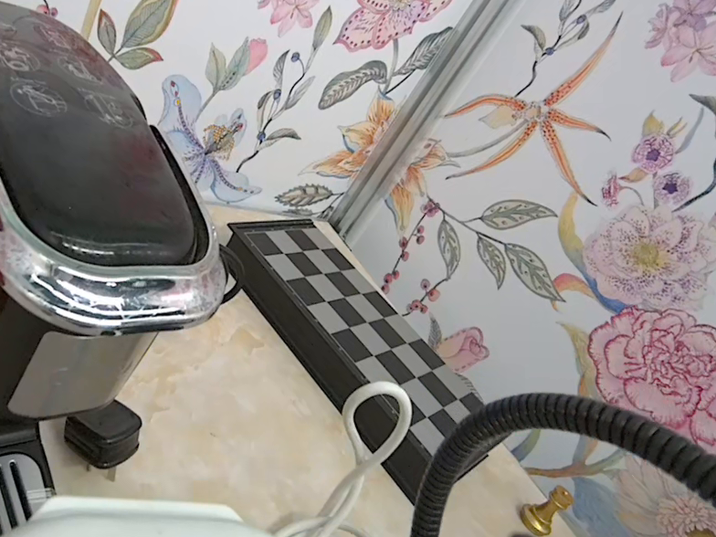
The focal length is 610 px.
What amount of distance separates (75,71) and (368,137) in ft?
2.267

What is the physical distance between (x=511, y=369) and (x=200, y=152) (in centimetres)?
45.8

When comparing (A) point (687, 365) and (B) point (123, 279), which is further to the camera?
(A) point (687, 365)

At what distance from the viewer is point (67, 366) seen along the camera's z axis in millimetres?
199

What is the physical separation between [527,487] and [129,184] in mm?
611

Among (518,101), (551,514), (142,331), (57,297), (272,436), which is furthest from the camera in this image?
(518,101)

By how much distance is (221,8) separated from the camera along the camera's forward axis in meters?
0.622

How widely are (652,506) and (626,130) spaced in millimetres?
373

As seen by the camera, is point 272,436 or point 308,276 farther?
point 308,276

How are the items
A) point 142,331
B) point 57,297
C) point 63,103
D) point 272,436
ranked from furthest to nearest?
point 272,436 > point 63,103 > point 142,331 > point 57,297

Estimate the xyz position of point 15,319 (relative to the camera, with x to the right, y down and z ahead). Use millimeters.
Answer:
(-114, 16, 185)

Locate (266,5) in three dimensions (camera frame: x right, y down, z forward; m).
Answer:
(-0.103, -0.271, 0.656)

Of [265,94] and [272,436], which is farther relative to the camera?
[265,94]

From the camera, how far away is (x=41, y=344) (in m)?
0.189

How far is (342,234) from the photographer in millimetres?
984

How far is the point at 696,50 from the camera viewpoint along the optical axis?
2.414 ft

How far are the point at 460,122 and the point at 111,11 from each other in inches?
20.02

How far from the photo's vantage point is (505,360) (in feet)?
2.772

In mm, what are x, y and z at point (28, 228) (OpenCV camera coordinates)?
(-101, -11, 170)

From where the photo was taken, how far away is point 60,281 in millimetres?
169

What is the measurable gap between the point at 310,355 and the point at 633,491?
14.86 inches

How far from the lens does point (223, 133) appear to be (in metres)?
0.737

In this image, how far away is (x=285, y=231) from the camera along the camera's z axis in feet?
2.391
